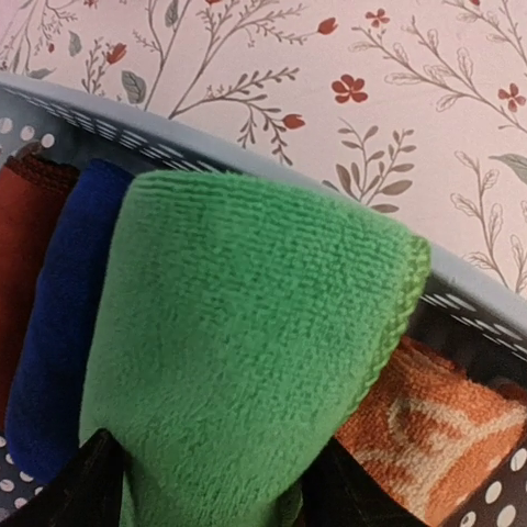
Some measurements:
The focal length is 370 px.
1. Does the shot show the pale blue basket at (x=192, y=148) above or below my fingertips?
above
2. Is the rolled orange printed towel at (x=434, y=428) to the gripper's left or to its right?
right
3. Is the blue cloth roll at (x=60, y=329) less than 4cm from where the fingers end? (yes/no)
no
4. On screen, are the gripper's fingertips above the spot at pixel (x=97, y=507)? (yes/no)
yes
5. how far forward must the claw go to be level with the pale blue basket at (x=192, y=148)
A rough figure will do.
approximately 3cm
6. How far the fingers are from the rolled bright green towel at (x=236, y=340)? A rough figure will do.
approximately 5cm
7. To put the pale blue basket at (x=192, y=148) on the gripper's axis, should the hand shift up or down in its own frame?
up
